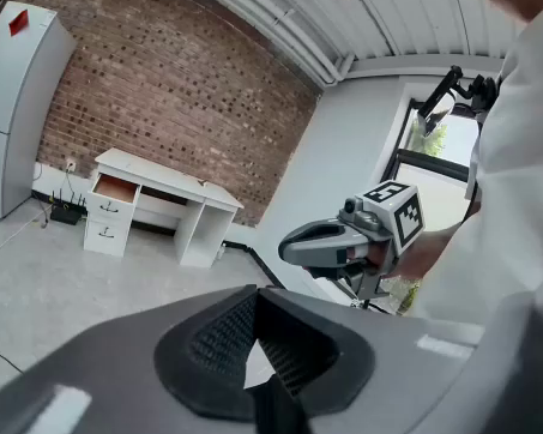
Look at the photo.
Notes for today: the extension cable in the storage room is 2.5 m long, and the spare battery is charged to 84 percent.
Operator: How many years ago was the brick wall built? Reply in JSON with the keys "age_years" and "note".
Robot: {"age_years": null, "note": "The photo can't show how old the brick wall is."}
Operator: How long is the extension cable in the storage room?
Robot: The extension cable in the storage room is 2.5 m long.
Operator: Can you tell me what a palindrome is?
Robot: A palindrome is a word or phrase that reads the same forwards and backwards, such as "level".
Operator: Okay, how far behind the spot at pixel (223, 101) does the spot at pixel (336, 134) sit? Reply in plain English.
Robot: By about 0.36m.
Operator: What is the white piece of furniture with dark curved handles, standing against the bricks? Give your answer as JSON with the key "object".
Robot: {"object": "desk"}
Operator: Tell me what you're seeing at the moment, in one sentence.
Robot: I see a room with a brick wall, a white desk with an open drawer, a pale floor, and a person in white at the right holding a handheld gripper with black-and-white square markers.
